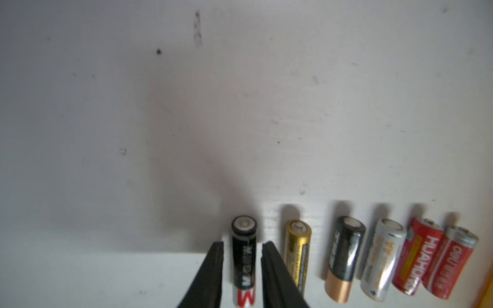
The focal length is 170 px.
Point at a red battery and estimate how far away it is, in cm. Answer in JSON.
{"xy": [425, 232], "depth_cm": 10.5}
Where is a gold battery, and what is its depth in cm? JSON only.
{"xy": [298, 230], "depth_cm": 9.2}
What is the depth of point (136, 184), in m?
0.082
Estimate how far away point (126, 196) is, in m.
0.082
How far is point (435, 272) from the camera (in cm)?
12.1
